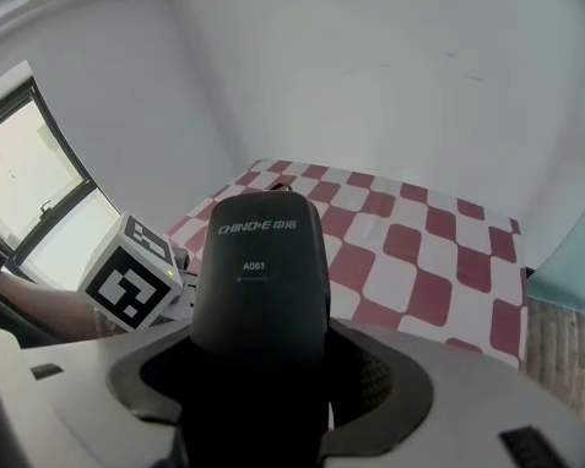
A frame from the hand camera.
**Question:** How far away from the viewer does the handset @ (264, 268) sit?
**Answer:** About 0.083 metres.

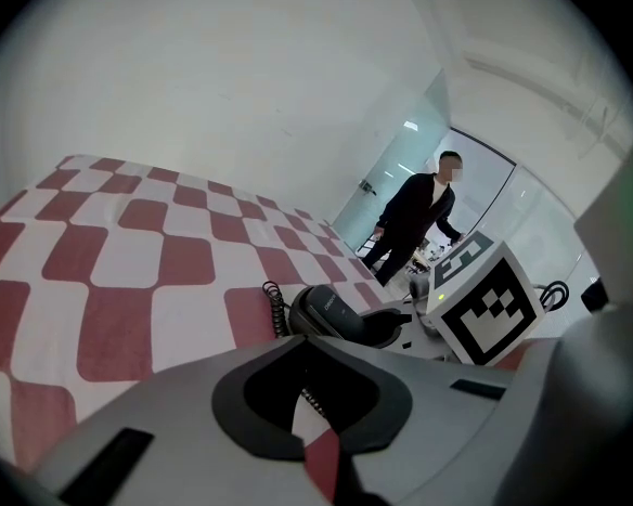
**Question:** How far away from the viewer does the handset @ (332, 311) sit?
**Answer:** About 0.157 metres.

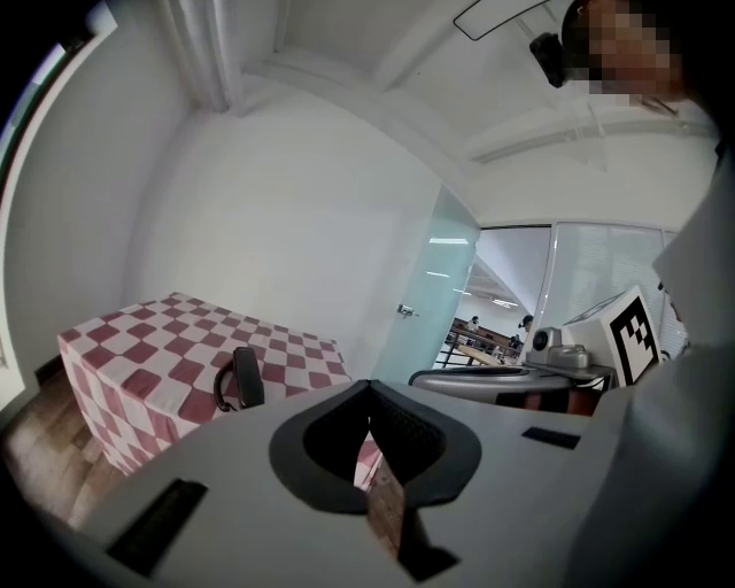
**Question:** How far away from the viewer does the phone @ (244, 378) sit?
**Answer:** About 0.296 metres.

